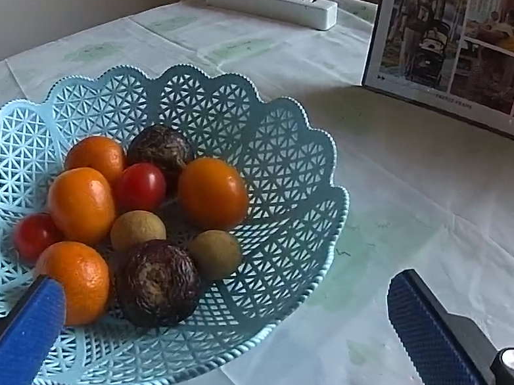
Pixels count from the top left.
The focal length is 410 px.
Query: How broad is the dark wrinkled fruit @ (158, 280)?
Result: 38 mm.
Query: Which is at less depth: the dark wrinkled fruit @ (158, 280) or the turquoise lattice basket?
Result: The dark wrinkled fruit.
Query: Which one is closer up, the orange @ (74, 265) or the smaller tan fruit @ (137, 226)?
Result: The orange.
